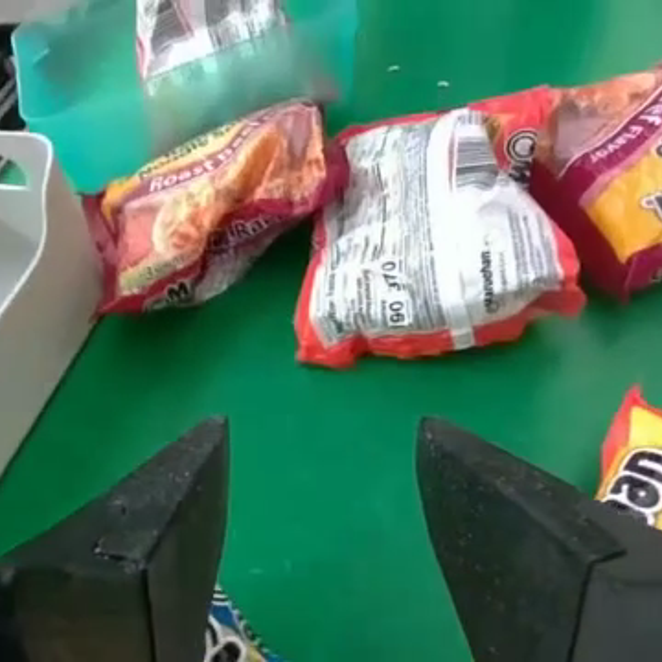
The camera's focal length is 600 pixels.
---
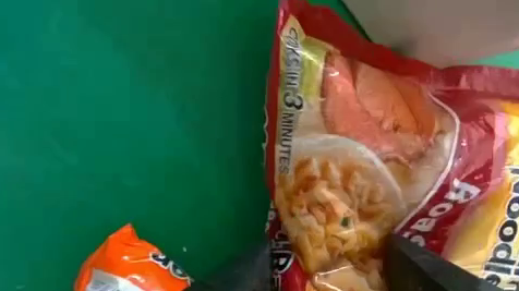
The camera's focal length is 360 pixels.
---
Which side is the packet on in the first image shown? Left
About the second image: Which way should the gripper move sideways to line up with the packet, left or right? Right
